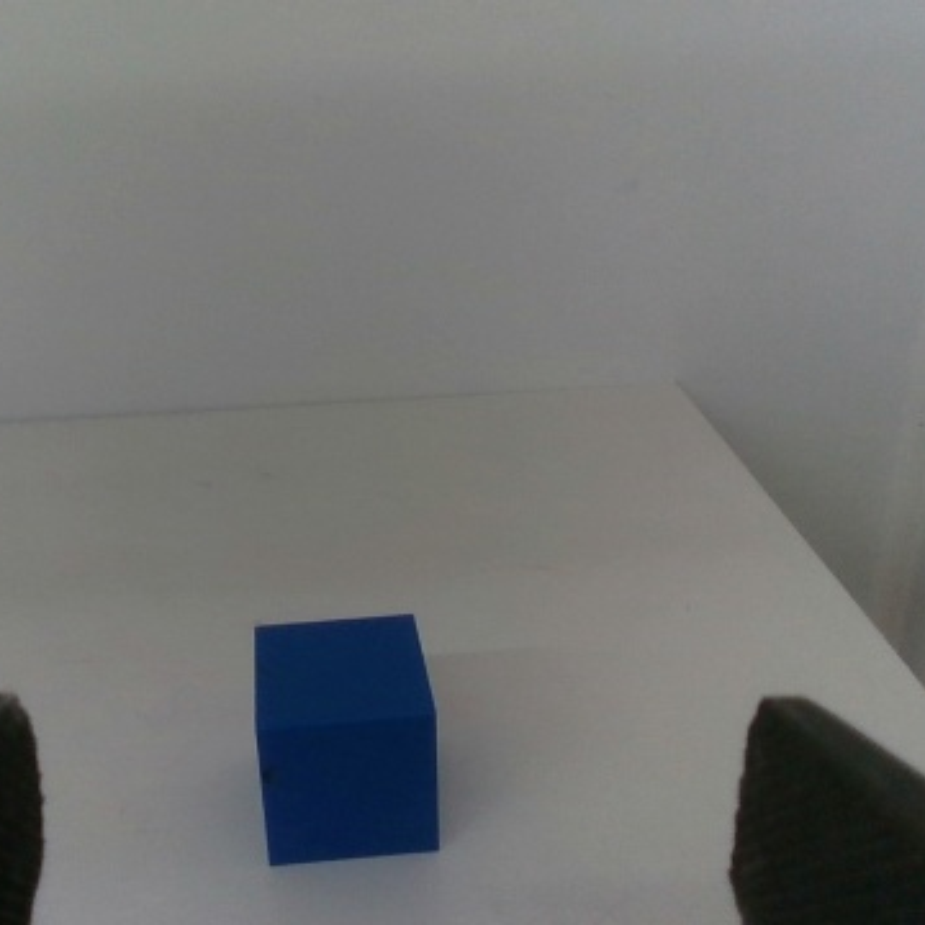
fingertip-to-blue cube at (345,733) distance = 7.8 inches.
